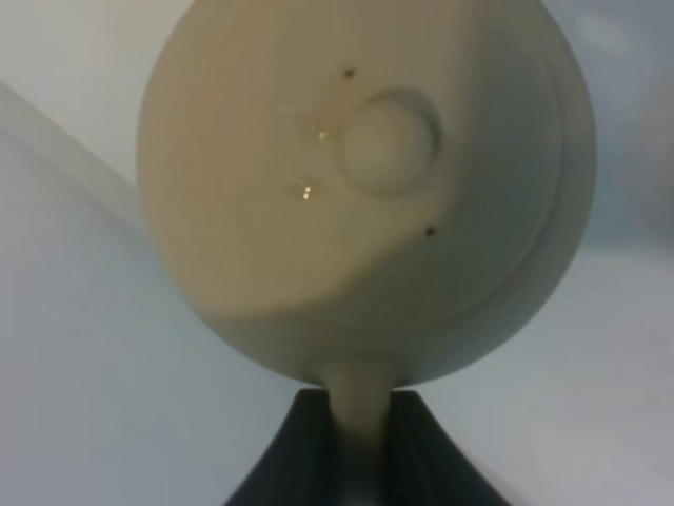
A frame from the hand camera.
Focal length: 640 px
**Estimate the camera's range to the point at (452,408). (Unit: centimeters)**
Looks like 38.6 cm.

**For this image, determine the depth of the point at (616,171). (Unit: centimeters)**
22.7 cm.

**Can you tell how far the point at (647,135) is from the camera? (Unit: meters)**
That's 0.211 m.

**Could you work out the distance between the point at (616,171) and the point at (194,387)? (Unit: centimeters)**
Around 27.2 cm, point to point.

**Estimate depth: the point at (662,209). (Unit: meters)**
It's roughly 0.227 m from the lens.

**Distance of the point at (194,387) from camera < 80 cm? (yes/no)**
Yes

